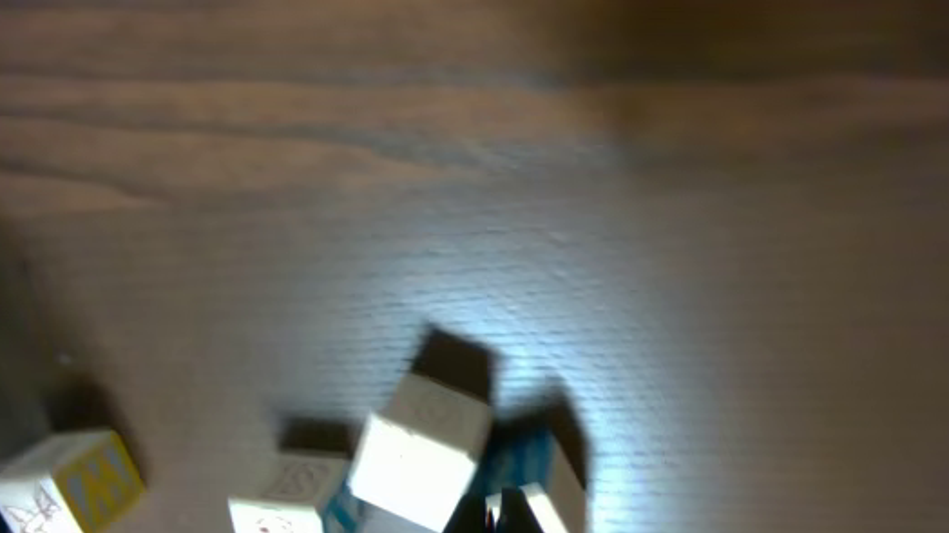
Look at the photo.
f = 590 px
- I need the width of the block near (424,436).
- 3.2 centimetres.
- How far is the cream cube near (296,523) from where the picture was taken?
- 18.0 centimetres.
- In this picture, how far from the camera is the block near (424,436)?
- 15.9 centimetres.
